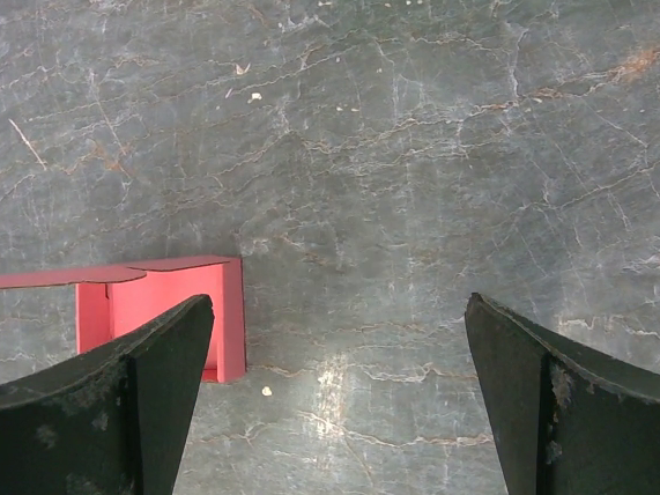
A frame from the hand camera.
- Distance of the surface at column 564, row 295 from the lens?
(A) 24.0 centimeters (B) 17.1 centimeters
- A
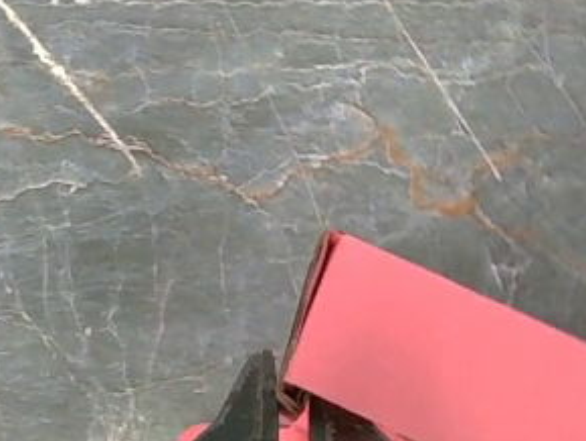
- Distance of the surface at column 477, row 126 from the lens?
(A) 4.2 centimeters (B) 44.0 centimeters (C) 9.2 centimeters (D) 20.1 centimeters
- D
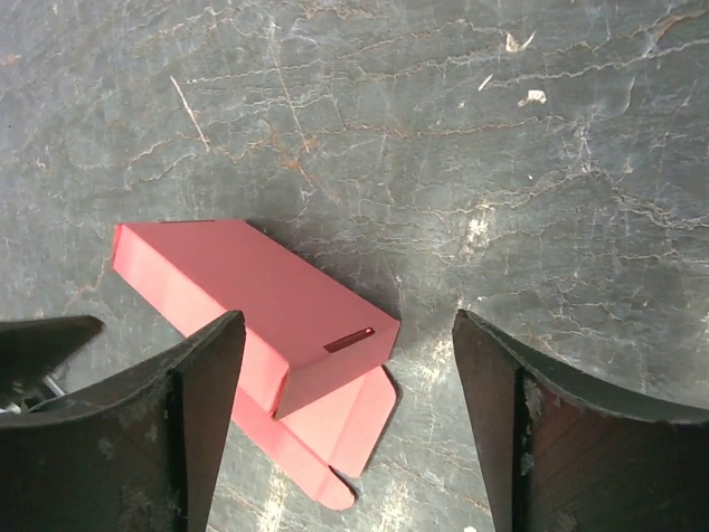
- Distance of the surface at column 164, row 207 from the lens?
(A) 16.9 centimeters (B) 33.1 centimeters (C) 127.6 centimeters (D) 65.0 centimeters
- B
